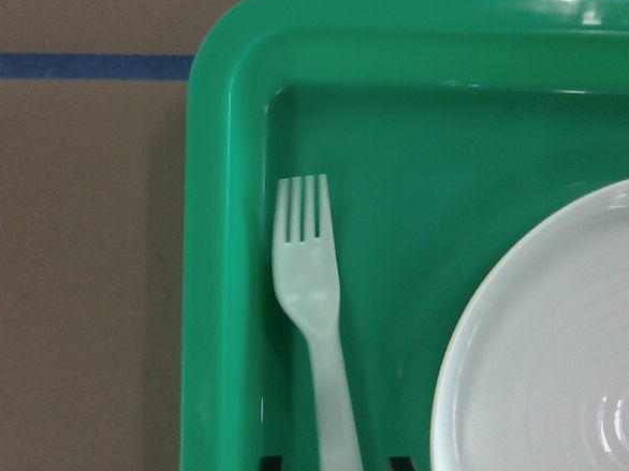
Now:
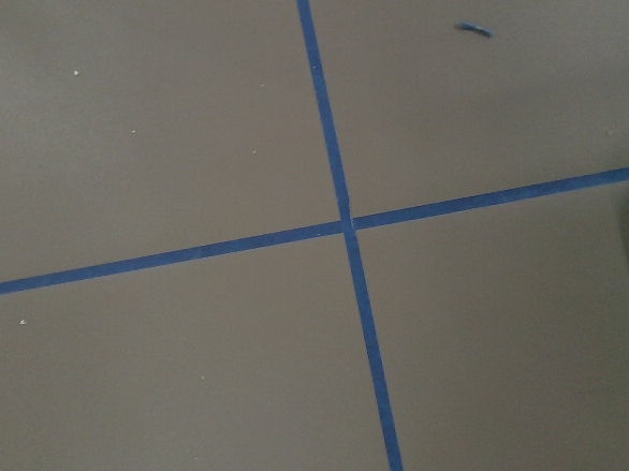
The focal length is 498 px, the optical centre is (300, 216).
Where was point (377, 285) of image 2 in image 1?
out of view
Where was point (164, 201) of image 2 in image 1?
out of view
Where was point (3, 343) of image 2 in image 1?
out of view
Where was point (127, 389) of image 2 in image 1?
out of view
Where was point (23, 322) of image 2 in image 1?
out of view
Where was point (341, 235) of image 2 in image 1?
out of view
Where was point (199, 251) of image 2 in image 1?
out of view
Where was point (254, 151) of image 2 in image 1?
out of view
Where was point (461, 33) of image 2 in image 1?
out of view
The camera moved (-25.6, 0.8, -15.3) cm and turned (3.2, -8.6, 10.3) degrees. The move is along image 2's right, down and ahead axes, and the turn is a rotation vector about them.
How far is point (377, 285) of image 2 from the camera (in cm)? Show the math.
Same point in image 1: out of view, so can't triangulate
Depth by eye ≈ 39.4 cm
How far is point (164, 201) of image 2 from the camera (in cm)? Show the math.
Same point in image 1: out of view, so can't triangulate
Depth by eye ≈ 41.9 cm
